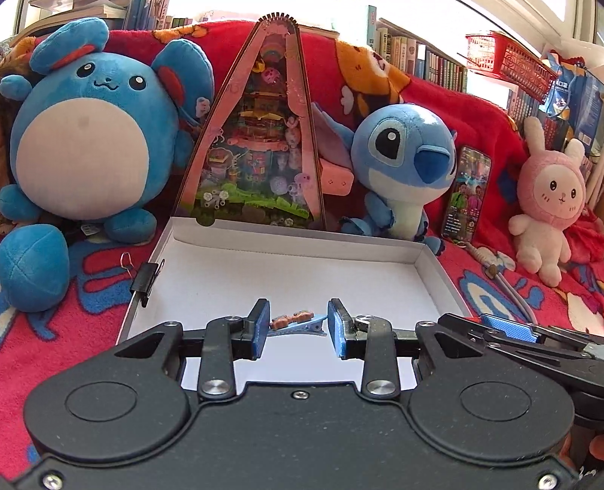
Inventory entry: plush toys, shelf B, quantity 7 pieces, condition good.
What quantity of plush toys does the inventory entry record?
The entry records a quantity of 7 pieces.
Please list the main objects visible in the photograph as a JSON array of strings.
["blue plush with round ears", "triangular decorated display", "Stitch plush", "smartphone", "pink and white plush", "white tray", "black binder clip", "red patterned blanket", "books", "red basket", "black gripper"]
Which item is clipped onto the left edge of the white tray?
A black binder clip
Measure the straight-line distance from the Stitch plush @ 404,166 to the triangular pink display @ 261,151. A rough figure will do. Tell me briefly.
Around 15 cm, point to point.
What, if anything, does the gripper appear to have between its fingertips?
A small light blue item with brown pieces on it appears between the fingertips.
